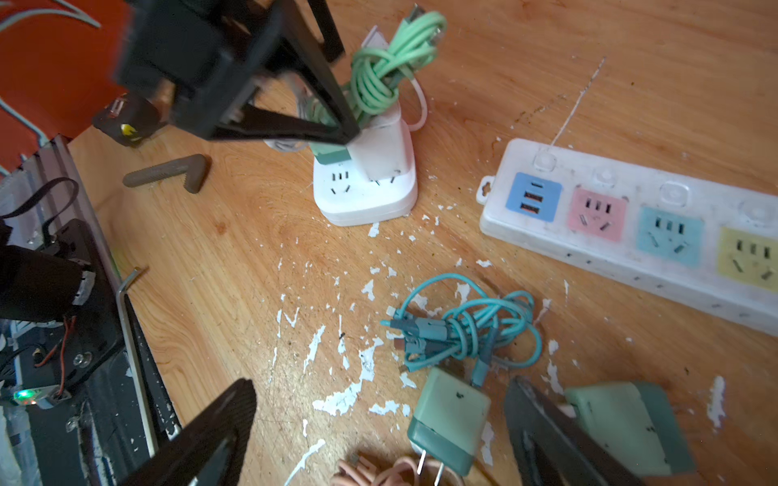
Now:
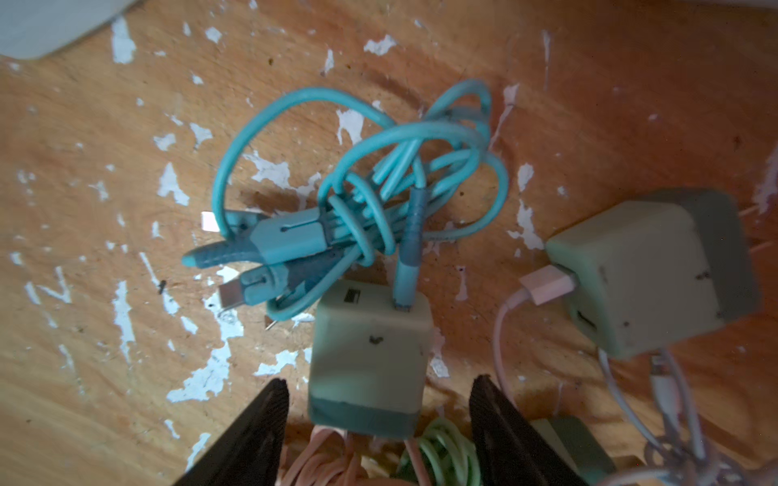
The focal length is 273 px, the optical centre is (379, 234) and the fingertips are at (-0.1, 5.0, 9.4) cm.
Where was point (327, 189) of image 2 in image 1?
[449, 314]
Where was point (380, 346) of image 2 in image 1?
[461, 400]
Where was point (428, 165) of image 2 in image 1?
[500, 320]
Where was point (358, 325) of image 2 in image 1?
[451, 384]
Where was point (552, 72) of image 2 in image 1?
[569, 299]
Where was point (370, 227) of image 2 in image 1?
[468, 338]
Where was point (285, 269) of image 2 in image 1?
[425, 342]
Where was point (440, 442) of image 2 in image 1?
out of view
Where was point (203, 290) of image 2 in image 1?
[361, 346]
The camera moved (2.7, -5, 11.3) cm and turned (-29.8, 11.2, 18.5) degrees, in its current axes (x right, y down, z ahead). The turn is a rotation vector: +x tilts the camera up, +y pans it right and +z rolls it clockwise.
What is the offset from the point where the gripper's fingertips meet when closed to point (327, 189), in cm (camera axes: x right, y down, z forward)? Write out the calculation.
In image 1: (449, 314)
Lens distortion: small
Without the rotation = (449, 314) rotated by (29.8, -11.2, -18.5) degrees = (392, 153)
Shift in x = 392 - 327 = 65 px
Pixels from centre = 392 - 379 = 13 px
Depth = (focal length * move right - pixels from centre * move ahead) / shift = (273 * 2.7 - 13 * 11.3) / 65 = (737.1 - 146.9) / 65 = 590.2 / 65 = 9.1 cm
Right of the camera = (x - centre x) * depth / focal length = (327 - 379) * 9.1 / 273 = -1.7 cm
Down from the camera = (y - centre y) * depth / focal length = (189 - 234) * 9.1 / 273 = -1.5 cm
From the fingertips = (right, down, depth) - fingertips = (-1.7, -1.5, 9.1) - (-0.1, 5.0, 9.4) = (-1.6, -6.5, -0.3) cm
Would the fingertips close on that exact spot? no
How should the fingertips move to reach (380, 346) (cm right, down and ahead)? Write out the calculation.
In image 1: (461, 400)
Lens distortion: small
Without the rotation = (461, 400) rotated by (29.8, -11.2, -18.5) degrees = (418, 220)
Shift in y = 220 - 346 = -126 px
Pixels from centre = 220 - 234 = -14 px
Depth = (focal length * move down - pixels from centre * move ahead) / shift = (273 * (-5) - (-14) * 11.3) / (-126) = (-1365 - (-158.2)) / (-126) = -1206.8 / (-126) = 9.6 cm
Right of the camera ≈ 0.0 cm
Down from the camera ≈ 3.7 cm
From the fingertips = (right, down, depth) - fingertips = (0.0, 3.7, 9.6) - (-0.1, 5.0, 9.4) = (0.1, -1.3, 0.2) cm
Would the fingertips close on that exact spot? maybe
